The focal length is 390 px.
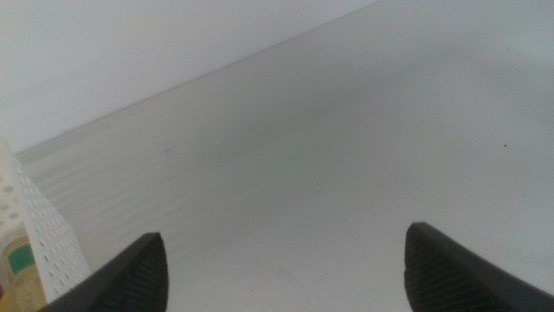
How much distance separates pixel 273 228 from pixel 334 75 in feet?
0.885

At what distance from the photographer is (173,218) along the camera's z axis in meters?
0.454

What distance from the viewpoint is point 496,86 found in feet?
1.730

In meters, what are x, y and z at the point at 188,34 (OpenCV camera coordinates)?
(-0.124, -0.170, 0.549)

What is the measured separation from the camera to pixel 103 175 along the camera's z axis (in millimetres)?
512

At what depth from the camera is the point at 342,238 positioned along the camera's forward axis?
40.8 centimetres

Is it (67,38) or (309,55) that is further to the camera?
(309,55)

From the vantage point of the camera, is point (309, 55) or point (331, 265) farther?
point (309, 55)

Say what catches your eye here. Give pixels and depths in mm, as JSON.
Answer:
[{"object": "dustbin", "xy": [42, 227], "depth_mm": 328}, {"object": "yellow tea bottle", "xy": [18, 270], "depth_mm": 352}]

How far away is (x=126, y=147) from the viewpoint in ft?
1.767

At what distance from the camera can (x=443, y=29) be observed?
2.068 feet

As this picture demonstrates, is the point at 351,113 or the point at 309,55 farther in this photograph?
the point at 309,55

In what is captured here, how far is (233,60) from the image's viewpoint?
0.618 metres

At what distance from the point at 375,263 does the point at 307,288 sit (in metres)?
0.071

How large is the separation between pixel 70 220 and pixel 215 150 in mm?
191

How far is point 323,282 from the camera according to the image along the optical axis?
1.245ft

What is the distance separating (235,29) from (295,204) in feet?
0.948

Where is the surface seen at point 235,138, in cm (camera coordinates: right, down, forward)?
(-5.6, -2.4, 52.7)
